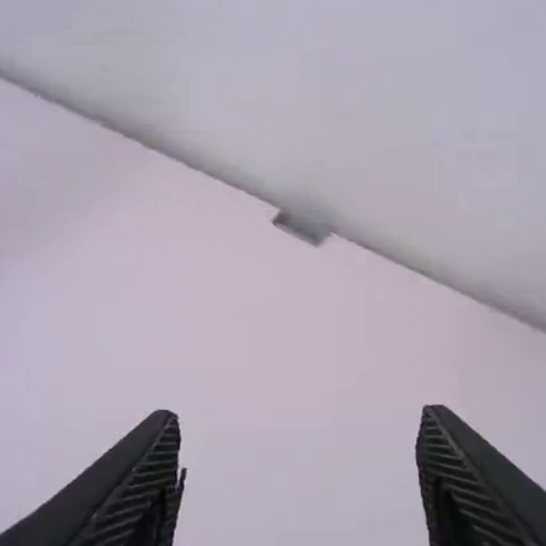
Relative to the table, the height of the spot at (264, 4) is 213 millimeters.
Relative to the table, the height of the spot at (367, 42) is 213 millimeters.
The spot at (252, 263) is 0 millimeters above the table.
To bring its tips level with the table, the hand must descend 305 millimeters.
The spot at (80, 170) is 0 millimeters above the table.
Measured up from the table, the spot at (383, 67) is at 196 millimeters.
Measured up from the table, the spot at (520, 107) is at 205 millimeters.
